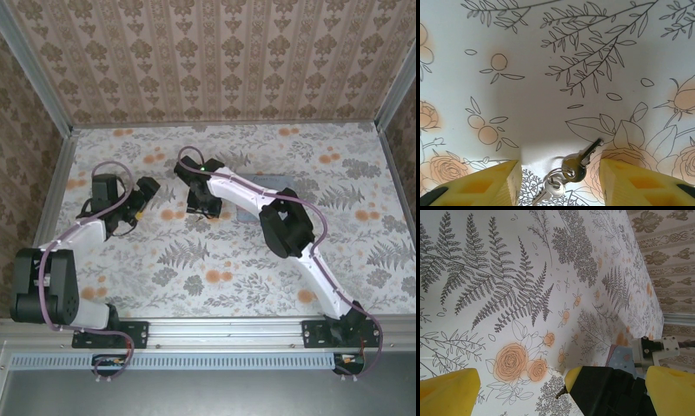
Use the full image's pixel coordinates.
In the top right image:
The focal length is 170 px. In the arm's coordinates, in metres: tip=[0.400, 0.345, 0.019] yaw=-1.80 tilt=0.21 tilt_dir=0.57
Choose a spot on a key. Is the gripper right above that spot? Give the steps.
Key: pixel (588, 153)
Spot straight below the gripper: (561, 164)
Error right in the picture ≈ 0.015 m
Error up in the picture ≈ 0.009 m
Picture right, in the arm's axes = (cos(yaw), sin(yaw)) = (cos(-1.80), sin(-1.80)) = (-0.227, -0.974)
Picture up, in the arm's axes = (-sin(yaw), cos(yaw)) = (0.974, -0.227)
Move = error right × picture right + error up × picture up = 0.015 × (-0.227, -0.974) + 0.009 × (0.974, -0.227) = (0.005, -0.017) m
Goal = tip + move = (0.400, 0.345) + (0.005, -0.017) = (0.405, 0.328) m
Length of the move = √(0.005² + (-0.017)²) = 0.018 m
Lined up (within 0.02 m)? 0.018 < 0.02, so yes
